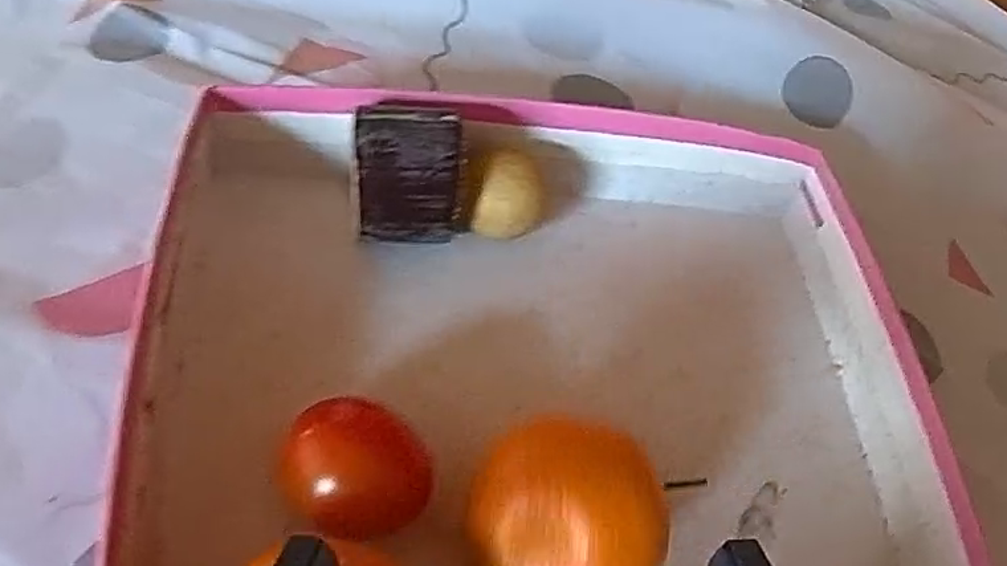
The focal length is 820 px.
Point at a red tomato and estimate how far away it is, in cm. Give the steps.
Position in the image: (353, 465)
Edges: (297, 416), (410, 521)
Apparent size = sqrt((410 - 297)**2 + (521 - 416)**2) = 154 px
Actual size ~ 3.1 cm
Distance = focal length * actual size / apparent size = 820 * 3.1 / 154 = 16.5 cm
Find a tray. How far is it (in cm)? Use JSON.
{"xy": [698, 297], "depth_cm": 23.1}
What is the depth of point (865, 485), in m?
0.206
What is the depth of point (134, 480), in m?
0.146
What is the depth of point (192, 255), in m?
0.191
